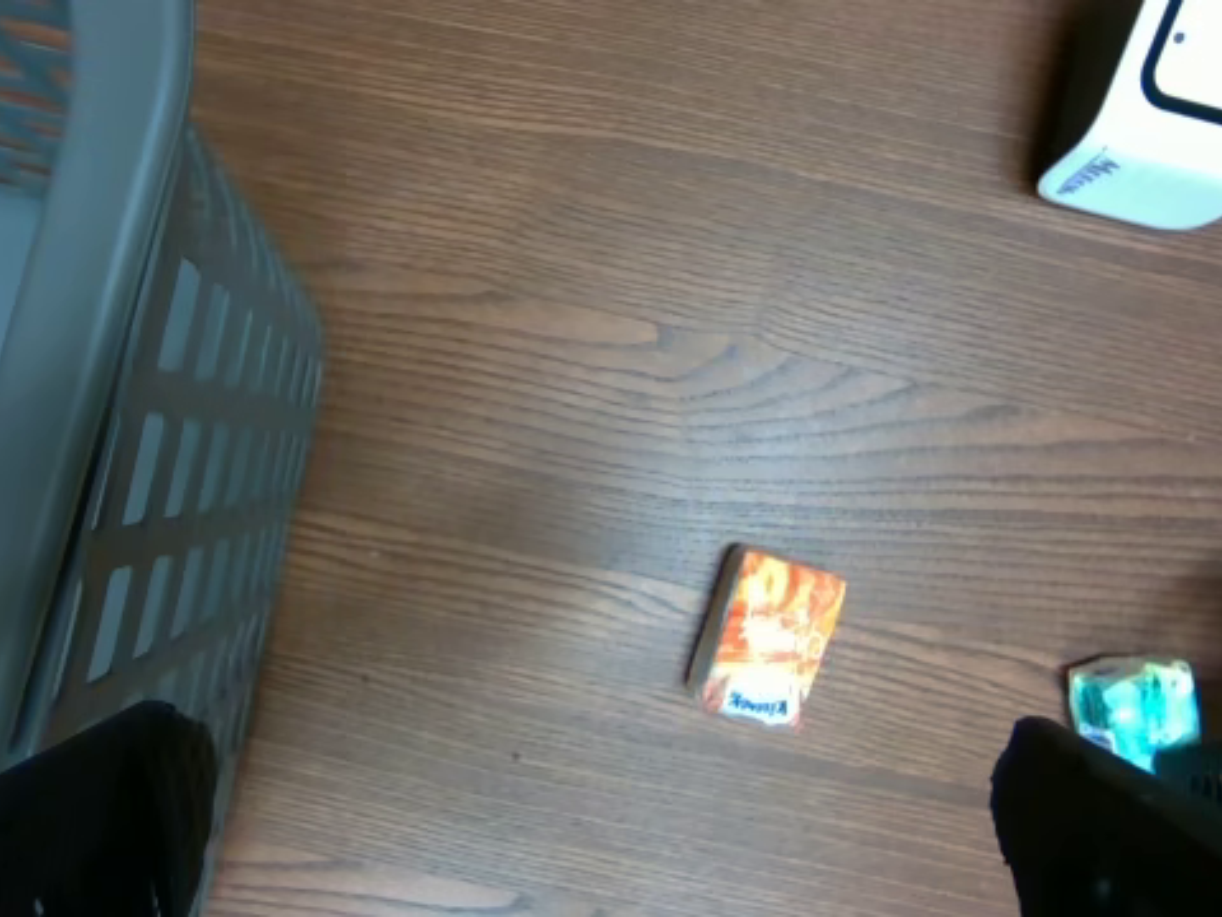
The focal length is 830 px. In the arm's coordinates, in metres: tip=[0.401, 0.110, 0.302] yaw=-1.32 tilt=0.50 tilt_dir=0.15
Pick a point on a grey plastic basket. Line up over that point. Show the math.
Grey plastic basket: pixel (49, 327)
Where the gripper would land: (553, 558)
Offset right in the picture: about -0.075 m
Offset up in the picture: about 0.052 m
Picture right, in the arm's axes = (cos(yaw), sin(yaw)) = (cos(-1.32), sin(-1.32)) = (0.248, -0.969)
Picture up, in the arm's axes = (-sin(yaw), cos(yaw)) = (0.969, 0.248)
Move = offset right * picture right + offset up * picture up = -0.075 * (0.248, -0.969) + 0.052 * (0.969, 0.248) = (0.032, 0.086) m
Goal = tip + move = (0.401, 0.110) + (0.032, 0.086) = (0.433, 0.196) m
Distance to move = sqrt(0.032^2 + 0.086^2) = 0.092 m
Lined up to begin with (within 0.02 m)? 0.092 >= 0.02, so no
